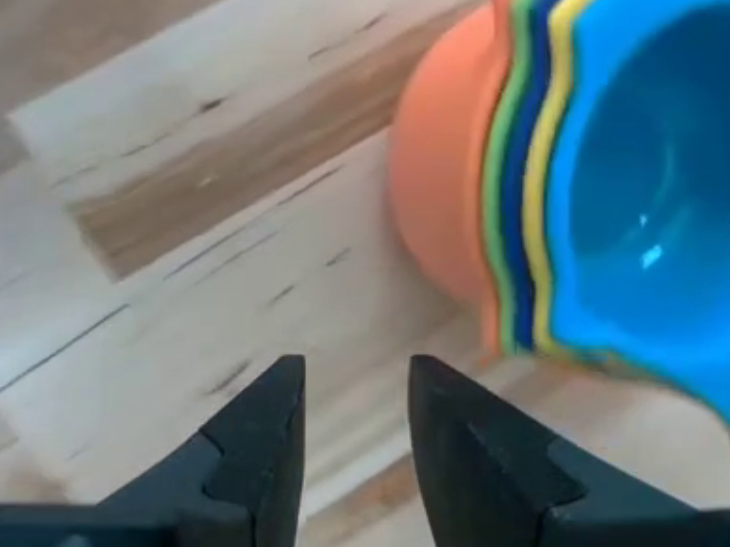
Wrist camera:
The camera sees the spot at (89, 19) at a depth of 0.13 meters.
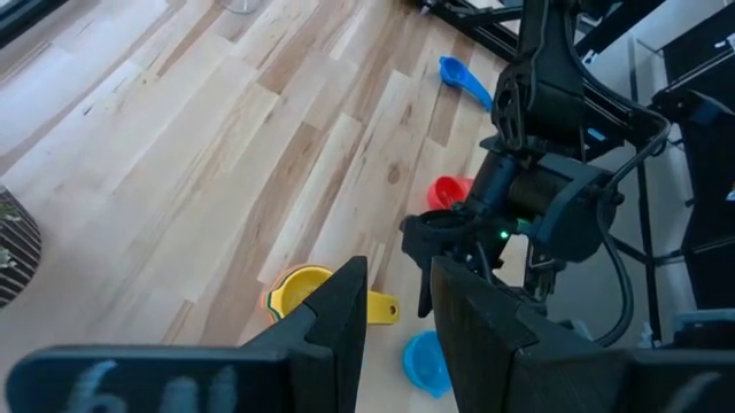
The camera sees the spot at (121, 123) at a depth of 0.43 meters.
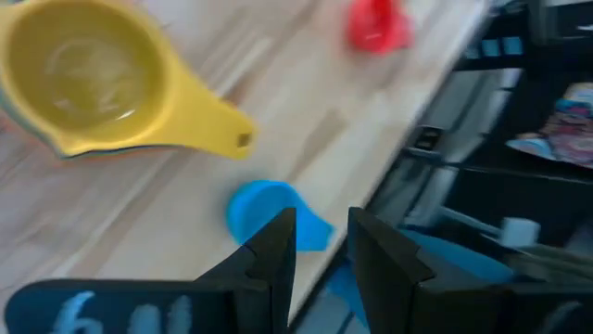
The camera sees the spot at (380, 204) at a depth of 0.41 meters.
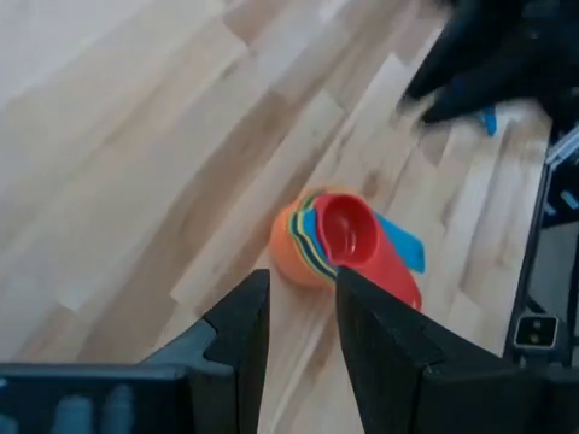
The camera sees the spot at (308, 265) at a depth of 0.31 meters.
